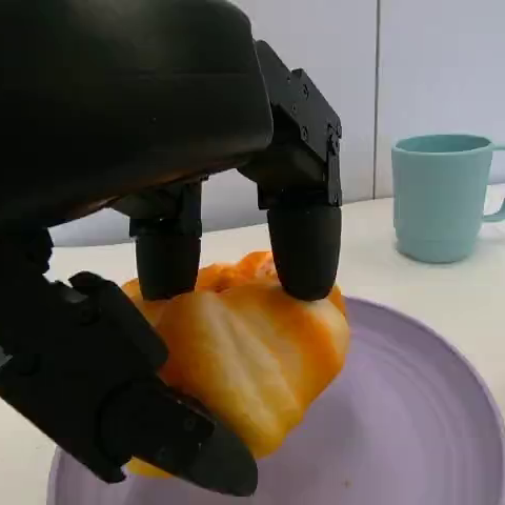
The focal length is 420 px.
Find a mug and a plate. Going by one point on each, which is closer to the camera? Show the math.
Mug: pixel (440, 170), depth ≈ 30.3 cm
Plate: pixel (405, 430), depth ≈ 19.8 cm
Comparison: 19.8 < 30.3
Closer to the camera: plate
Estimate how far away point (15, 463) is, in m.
0.209
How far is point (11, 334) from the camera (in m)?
0.072
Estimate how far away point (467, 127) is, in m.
0.469
